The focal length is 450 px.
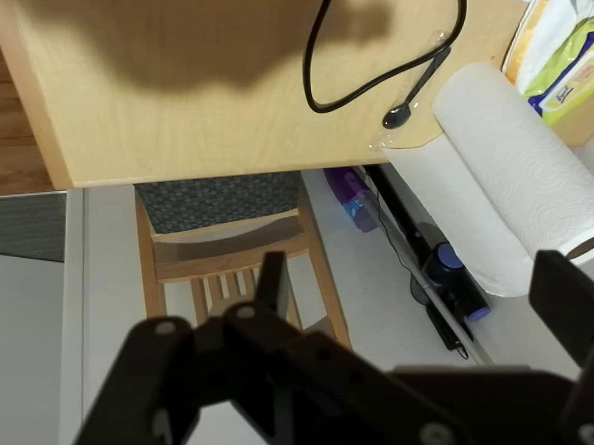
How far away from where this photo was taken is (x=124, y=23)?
1.484 feet

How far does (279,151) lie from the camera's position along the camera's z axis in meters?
0.638

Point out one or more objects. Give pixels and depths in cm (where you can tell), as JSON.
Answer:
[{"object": "cable", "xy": [325, 110]}, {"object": "tabletop", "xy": [226, 129], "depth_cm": 58.3}]

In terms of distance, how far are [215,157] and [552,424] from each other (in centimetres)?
57.2

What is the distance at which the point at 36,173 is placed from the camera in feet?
5.187

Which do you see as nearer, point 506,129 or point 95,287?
point 506,129

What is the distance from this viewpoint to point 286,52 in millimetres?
520

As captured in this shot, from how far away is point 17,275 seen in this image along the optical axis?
173.1 centimetres

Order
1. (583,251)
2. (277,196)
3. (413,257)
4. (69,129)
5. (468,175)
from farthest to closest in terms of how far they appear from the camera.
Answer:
(413,257) → (277,196) → (468,175) → (69,129) → (583,251)

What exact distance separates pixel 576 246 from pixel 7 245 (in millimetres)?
1933

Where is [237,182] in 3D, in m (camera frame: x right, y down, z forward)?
(-0.142, -0.096, 1.105)

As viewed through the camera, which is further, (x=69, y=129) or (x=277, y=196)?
(x=277, y=196)

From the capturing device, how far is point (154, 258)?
1.238 m

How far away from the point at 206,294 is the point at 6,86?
2.628 ft

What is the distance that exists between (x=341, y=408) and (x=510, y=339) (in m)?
1.190

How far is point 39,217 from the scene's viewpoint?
5.700 ft

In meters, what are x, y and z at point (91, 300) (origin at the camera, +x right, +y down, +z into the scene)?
(-0.526, 0.202, 1.208)

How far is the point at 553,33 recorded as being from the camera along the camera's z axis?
0.555m
